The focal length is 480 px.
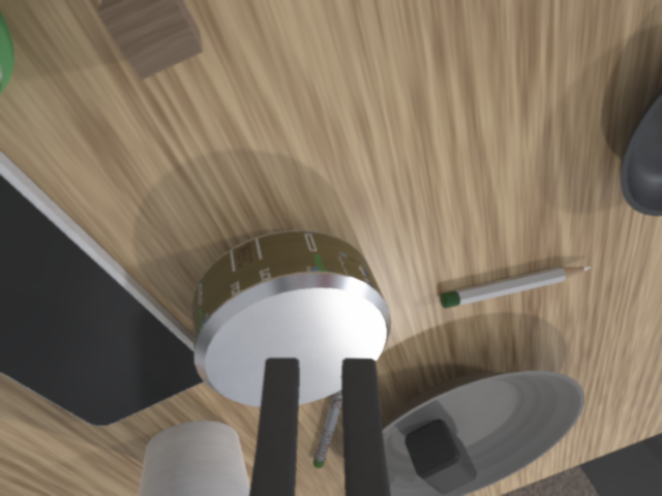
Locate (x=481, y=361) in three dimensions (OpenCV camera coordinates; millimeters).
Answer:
(97, 73, 313)

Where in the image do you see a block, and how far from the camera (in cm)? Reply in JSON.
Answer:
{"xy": [152, 32], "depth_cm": 12.8}

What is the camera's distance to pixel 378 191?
204mm

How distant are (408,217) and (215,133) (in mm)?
93

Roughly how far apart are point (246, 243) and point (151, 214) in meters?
0.038

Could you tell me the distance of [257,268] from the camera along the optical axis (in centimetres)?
18.5

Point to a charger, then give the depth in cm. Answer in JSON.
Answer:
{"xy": [440, 457], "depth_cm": 31.9}

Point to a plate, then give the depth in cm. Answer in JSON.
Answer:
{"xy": [486, 425], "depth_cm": 36.6}

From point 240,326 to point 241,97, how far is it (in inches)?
3.28

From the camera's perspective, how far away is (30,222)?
0.543 ft

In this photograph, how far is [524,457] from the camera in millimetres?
380

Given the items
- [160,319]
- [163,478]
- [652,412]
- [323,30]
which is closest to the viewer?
[323,30]

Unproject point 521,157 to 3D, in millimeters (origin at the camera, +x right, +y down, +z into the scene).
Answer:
(83, -40, 212)

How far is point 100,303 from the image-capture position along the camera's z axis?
195mm

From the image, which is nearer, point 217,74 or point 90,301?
point 217,74

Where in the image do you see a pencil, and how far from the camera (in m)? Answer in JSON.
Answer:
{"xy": [508, 286], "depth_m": 0.258}

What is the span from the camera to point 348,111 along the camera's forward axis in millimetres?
177

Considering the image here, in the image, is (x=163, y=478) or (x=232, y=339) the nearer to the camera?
(x=232, y=339)

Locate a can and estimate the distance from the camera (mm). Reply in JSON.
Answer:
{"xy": [287, 313], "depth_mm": 187}

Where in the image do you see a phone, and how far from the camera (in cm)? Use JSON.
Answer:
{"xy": [80, 315], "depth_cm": 19.7}

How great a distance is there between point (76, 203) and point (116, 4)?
0.258 feet

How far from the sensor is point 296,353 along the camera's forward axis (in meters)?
0.204

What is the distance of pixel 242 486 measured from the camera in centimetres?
26.2
